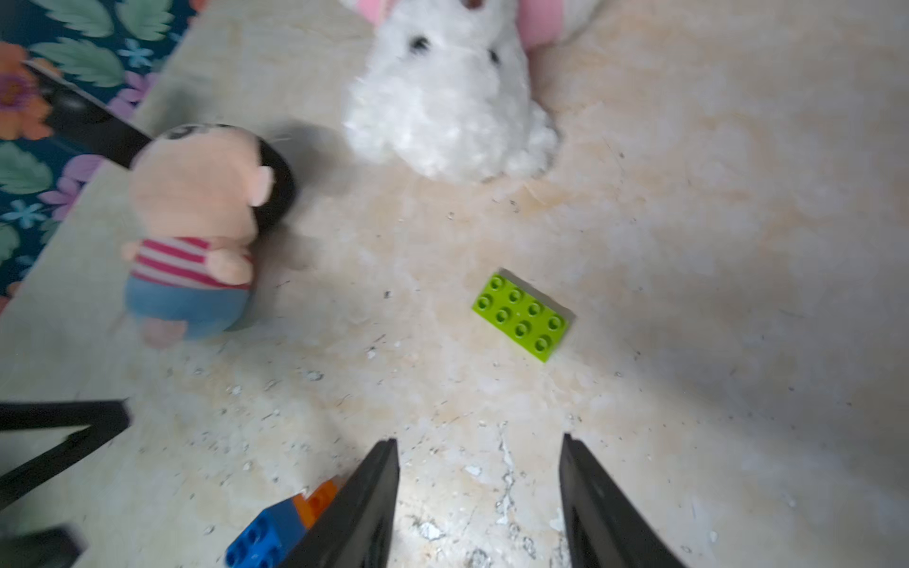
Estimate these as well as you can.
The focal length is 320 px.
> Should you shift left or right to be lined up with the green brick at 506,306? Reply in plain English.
Relative to my fingers, the green brick at 506,306 is on my right.
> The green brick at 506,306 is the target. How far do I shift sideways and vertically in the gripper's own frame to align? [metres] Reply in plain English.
The sideways and vertical offset from the gripper's axis to the green brick at 506,306 is 0.027 metres right and 0.028 metres down.
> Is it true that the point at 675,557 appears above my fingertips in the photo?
No.
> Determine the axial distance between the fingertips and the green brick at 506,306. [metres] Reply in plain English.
To be level with the green brick at 506,306, the gripper must still advance 0.128 metres.
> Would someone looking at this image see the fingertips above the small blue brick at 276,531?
Yes.
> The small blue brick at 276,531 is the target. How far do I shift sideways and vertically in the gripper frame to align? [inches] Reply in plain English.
The sideways and vertical offset from the gripper's axis to the small blue brick at 276,531 is 4.2 inches left and 4.2 inches down.
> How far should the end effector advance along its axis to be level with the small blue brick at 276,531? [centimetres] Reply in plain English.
The fingertips would come level with the small blue brick at 276,531 after a forward move of 3.6 centimetres.
